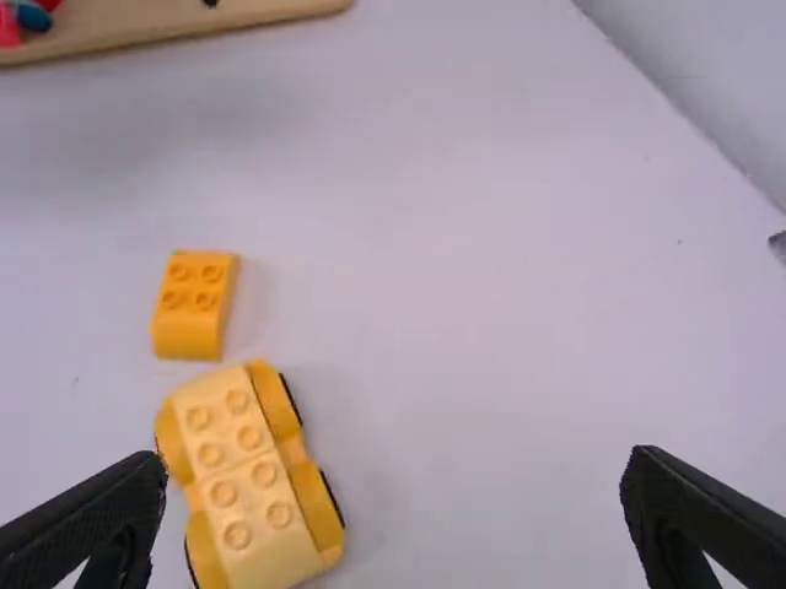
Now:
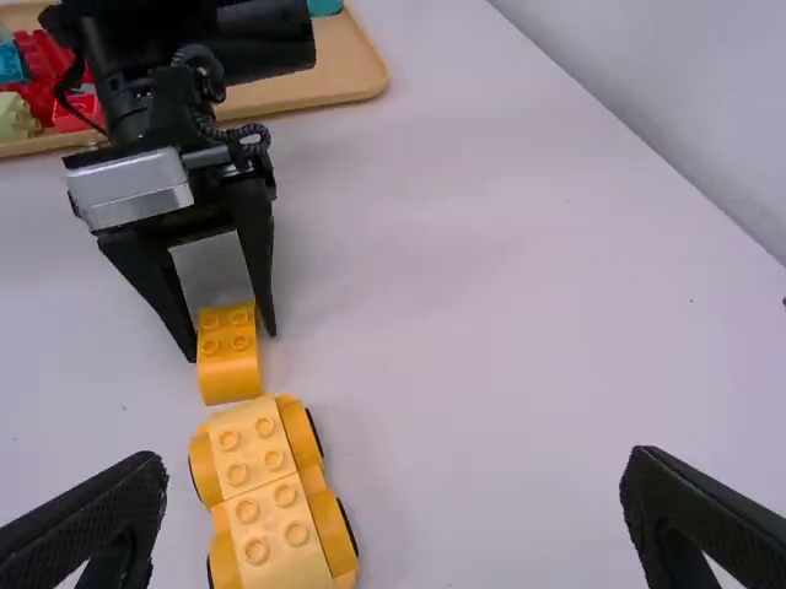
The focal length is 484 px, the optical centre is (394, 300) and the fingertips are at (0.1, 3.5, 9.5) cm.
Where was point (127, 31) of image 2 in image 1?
out of view
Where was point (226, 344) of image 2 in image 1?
[188, 298]
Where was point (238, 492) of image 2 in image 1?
[213, 473]
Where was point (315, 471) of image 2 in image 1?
[293, 443]
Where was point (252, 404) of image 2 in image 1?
[219, 373]
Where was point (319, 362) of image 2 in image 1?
[290, 318]
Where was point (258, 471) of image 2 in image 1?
[232, 451]
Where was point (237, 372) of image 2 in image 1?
[198, 330]
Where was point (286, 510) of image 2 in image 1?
[266, 490]
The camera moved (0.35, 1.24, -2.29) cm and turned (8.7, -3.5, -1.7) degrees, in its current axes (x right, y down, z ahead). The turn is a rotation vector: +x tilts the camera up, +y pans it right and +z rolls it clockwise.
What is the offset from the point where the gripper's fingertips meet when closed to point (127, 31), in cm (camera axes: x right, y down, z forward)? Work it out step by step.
Same point in image 1: out of view, so can't triangulate
Estimated depth ≈ 23.7 cm
Right of the camera ≈ -13.3 cm
Down from the camera ≈ -13.4 cm
Offset = (right, down, depth) − fingertips = (-13.3, -13.4, 23.7) − (0.1, 3.5, 9.5) = (-13.4, -16.9, 14.2) cm
If I closed now, would that point be between the fingertips? no
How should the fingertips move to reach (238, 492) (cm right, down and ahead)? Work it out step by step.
Same point in image 1: (213, 473)
Lens distortion: small
With the camera's turn undone = (213, 473) rotated by (-8.7, 3.5, 1.7) degrees = (229, 551)
Shift in y = 551 − 492 = 59 px
Pixels from centre = 551 − 300 = 251 px
Depth = (focal length × move down − pixels from centre × move ahead) / shift = (484 × 1.24 − 251 × (-2.29)) / 59 = (600.16 − (-574.79)) / 59 = 1174.95 / 59 = 19.9 cm
Right of the camera = (x − centre x) × depth / focal length = (238 − 394) × 19.9 / 484 = -6.4 cm
Down from the camera = (y − centre y) × depth / focal length = (492 − 300) × 19.9 / 484 = 7.9 cm
Offset = (right, down, depth) − fingertips = (-6.4, 7.9, 19.9) − (0.1, 3.5, 9.5) = (-6.5, 4.4, 10.4) cm
If I closed now, would that point be between the fingertips? no
